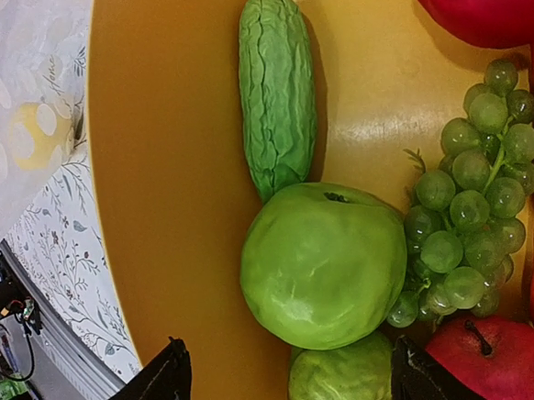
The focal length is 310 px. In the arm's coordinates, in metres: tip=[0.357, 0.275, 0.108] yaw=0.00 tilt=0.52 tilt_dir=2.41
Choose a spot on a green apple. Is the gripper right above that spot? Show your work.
Green apple: pixel (324, 253)
Spot straight below the gripper: (311, 324)
Gap right in the image ≈ 0.003 m
Gap up in the image ≈ 0.029 m
Image right, in the arm's axes = (cos(yaw), sin(yaw)) = (cos(0.00), sin(0.00)) = (1.000, 0.000)
Image up, in the arm's axes = (-sin(yaw), cos(yaw)) = (0.000, 1.000)
Move = gap right × image right + gap up × image up = 0.003 × (1.000, 0.000) + 0.029 × (0.000, 1.000) = (0.003, 0.029) m
Target = tip + move = (0.357, 0.275) + (0.003, 0.029) = (0.360, 0.304) m
Distance to move = √(0.003² + 0.029²) = 0.029 m
Lined up (within 0.02 m)? 0.029 ≥ 0.02, so no
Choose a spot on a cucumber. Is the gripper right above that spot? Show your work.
Cucumber: pixel (277, 82)
Spot straight below the gripper: (311, 324)
Gap right in the image ≈ -0.028 m
Gap up in the image ≈ 0.102 m
Image right, in the arm's axes = (cos(yaw), sin(yaw)) = (cos(0.00), sin(0.00)) = (1.000, 0.000)
Image up, in the arm's axes = (-sin(yaw), cos(yaw)) = (0.000, 1.000)
Move = gap right × image right + gap up × image up = -0.028 × (1.000, 0.000) + 0.102 × (0.000, 1.000) = (-0.028, 0.102) m
Target = tip + move = (0.357, 0.275) + (-0.028, 0.102) = (0.329, 0.377) m
Distance to move = √((-0.028)² + 0.102²) = 0.106 m
Lined up (within 0.02 m)? 0.106 ≥ 0.02, so no
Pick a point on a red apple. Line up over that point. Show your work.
Red apple: pixel (495, 354)
Spot straight below the gripper: (311, 324)
Gap right in the image ≈ 0.082 m
Gap up in the image ≈ -0.025 m
Image right, in the arm's axes = (cos(yaw), sin(yaw)) = (cos(0.00), sin(0.00)) = (1.000, 0.000)
Image up, in the arm's axes = (-sin(yaw), cos(yaw)) = (0.000, 1.000)
Move = gap right × image right + gap up × image up = 0.082 × (1.000, 0.000) + (-0.025) × (0.000, 1.000) = (0.082, -0.025) m
Target = tip + move = (0.357, 0.275) + (0.082, -0.025) = (0.439, 0.250) m
Distance to move = √(0.082² + (-0.025)²) = 0.086 m
Lined up before the move (within 0.02 m)? 0.086 ≥ 0.02, so no
